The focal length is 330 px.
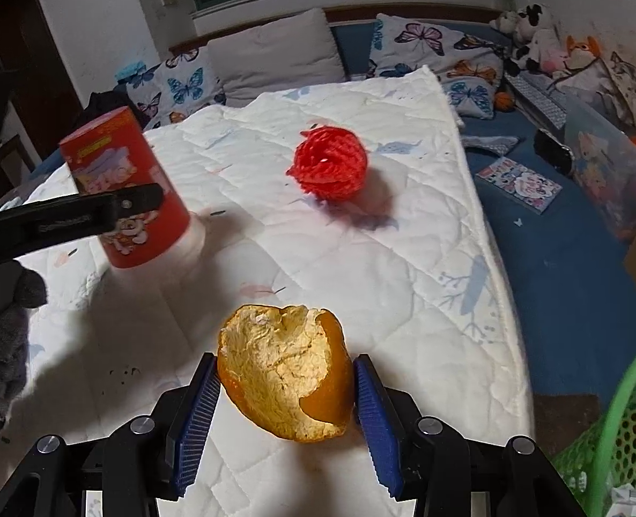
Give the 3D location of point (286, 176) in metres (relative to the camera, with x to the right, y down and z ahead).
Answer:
(-0.029, -0.078, 0.307)

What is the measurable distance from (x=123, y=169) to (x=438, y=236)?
8.33 inches

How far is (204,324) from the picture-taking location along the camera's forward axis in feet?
0.641

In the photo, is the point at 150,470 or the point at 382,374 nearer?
the point at 150,470

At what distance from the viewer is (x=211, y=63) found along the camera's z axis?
1.368m

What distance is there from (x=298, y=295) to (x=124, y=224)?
0.413 ft

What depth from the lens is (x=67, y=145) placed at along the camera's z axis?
154mm

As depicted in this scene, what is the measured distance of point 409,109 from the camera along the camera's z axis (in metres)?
0.363

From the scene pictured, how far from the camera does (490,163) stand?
820 mm

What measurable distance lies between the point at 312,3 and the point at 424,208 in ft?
7.144

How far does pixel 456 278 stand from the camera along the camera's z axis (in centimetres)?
18.8

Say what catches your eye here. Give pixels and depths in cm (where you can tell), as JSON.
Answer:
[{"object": "clear storage bin", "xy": [631, 163]}, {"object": "red foam fruit net", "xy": [328, 160]}, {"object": "orange peel", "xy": [283, 372], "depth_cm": 10.5}]

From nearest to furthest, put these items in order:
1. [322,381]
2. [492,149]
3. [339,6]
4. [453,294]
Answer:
[322,381] < [453,294] < [492,149] < [339,6]

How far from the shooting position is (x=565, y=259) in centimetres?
55.0

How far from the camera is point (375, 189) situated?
0.267 metres

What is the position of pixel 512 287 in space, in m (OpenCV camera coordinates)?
(0.362, 0.048, 0.534)

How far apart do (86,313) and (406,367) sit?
24.1 cm

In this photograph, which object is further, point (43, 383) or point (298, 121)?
point (298, 121)
